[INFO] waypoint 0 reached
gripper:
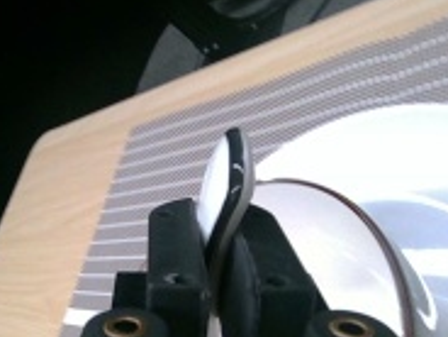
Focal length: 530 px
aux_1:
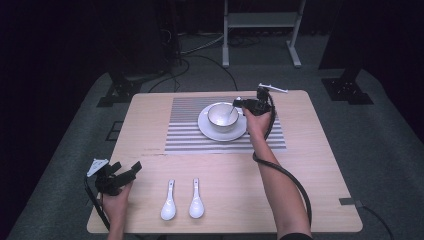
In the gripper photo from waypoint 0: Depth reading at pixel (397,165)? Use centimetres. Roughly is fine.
Around 23 cm.
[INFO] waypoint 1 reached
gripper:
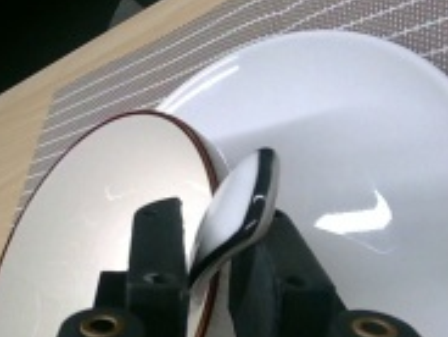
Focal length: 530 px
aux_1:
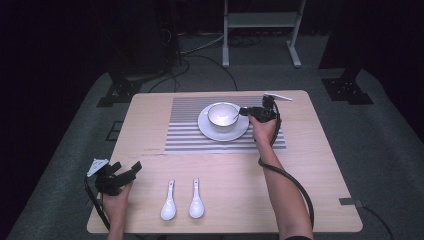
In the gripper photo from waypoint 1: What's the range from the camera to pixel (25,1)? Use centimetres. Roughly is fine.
Around 124 cm.
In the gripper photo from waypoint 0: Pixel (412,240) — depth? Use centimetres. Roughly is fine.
Around 22 cm.
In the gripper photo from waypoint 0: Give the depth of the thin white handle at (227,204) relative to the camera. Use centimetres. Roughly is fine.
Around 9 cm.
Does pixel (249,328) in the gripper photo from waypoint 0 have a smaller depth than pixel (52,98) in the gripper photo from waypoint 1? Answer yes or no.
Yes.
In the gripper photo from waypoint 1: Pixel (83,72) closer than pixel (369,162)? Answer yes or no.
No.
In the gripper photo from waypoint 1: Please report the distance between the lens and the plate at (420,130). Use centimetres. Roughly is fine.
Around 17 cm.
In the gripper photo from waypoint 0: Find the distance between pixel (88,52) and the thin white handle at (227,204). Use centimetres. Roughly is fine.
Around 131 cm.
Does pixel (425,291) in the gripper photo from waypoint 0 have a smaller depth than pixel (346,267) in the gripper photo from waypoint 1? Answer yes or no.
Yes.
